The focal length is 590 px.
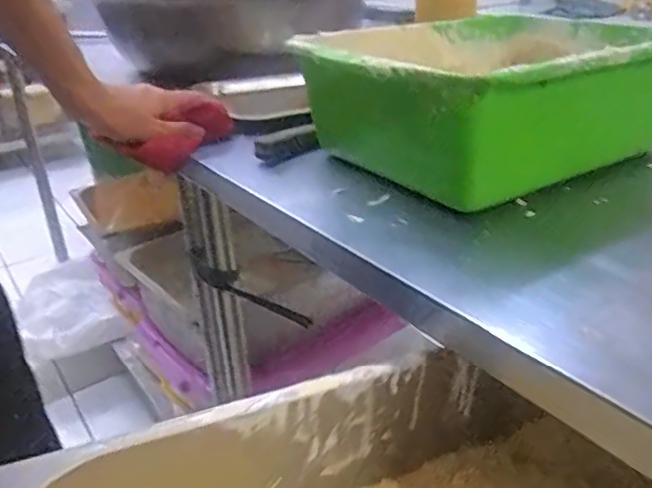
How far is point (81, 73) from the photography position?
0.580m

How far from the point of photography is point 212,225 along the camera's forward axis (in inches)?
28.63

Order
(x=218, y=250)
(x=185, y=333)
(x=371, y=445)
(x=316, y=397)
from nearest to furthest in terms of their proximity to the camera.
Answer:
(x=316, y=397) → (x=371, y=445) → (x=218, y=250) → (x=185, y=333)

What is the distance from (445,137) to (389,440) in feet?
0.747

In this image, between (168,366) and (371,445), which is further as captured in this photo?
(168,366)

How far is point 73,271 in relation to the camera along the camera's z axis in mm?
1925

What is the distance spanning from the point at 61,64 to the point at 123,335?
1.209 m

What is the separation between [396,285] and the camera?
1.324 feet

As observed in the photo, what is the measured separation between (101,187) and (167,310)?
0.543m

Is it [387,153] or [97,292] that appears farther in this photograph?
[97,292]

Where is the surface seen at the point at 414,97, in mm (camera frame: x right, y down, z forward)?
(68, -113, 449)

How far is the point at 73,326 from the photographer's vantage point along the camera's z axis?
170.1 centimetres

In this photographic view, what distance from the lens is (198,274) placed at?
0.798 meters

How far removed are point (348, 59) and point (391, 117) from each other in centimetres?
6.0

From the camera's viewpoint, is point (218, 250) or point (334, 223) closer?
point (334, 223)

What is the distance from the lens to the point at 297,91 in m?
0.945

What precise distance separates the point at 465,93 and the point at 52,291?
1.647 meters

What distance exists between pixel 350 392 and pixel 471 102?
8.43 inches

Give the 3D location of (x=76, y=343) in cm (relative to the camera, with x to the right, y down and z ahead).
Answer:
(-68.1, 27.0, 168.9)

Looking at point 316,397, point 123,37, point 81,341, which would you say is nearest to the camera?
point 316,397

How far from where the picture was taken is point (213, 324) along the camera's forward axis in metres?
0.823

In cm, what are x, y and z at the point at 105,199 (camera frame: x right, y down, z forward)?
(-50.5, -10.3, 139.9)

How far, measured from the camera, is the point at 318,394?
0.374 m
